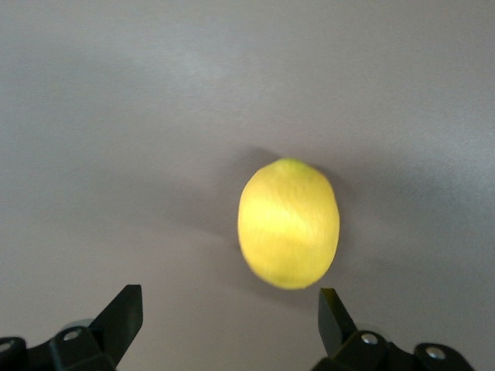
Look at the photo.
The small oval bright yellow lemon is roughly 5.8 cm across.
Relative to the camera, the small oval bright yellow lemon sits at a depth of 15.8 cm.
